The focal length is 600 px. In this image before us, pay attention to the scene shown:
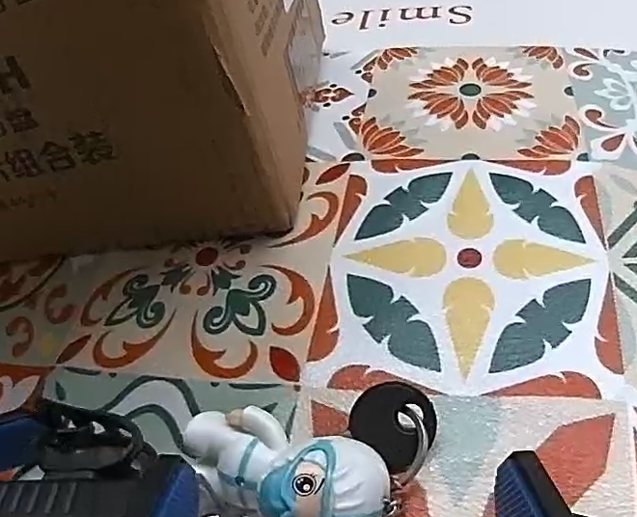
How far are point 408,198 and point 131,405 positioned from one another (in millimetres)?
116

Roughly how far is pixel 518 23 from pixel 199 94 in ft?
0.66

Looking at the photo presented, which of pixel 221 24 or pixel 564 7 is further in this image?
pixel 564 7

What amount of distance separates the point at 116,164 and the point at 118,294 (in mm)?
49

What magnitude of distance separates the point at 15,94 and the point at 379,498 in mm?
153

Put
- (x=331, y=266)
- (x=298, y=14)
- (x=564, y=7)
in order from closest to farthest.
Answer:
1. (x=331, y=266)
2. (x=298, y=14)
3. (x=564, y=7)

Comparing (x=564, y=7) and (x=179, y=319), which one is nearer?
(x=179, y=319)

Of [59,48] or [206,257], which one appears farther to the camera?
[206,257]

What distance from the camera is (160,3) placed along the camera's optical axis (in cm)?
13.8

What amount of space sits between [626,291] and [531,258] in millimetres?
32

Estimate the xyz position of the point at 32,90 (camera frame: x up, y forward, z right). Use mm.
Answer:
(52, 160, -86)

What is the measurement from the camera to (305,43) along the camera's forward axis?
0.24 metres

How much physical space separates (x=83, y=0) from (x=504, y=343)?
148mm

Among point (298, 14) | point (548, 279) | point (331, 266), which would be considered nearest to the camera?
point (548, 279)

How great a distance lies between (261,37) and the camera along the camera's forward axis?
0.568 feet

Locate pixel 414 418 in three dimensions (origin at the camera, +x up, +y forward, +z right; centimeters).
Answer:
(-3.9, 14.2, 2.4)

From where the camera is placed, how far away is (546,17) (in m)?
0.28

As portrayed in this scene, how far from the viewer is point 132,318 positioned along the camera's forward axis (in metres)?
0.20

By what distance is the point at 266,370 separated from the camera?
0.563 ft

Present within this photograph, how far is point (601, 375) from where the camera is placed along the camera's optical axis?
147 mm

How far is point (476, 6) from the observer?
30.4cm

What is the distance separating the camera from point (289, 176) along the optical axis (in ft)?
0.65

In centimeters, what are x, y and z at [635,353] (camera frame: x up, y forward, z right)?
(-2.5, 14.9, 8.9)
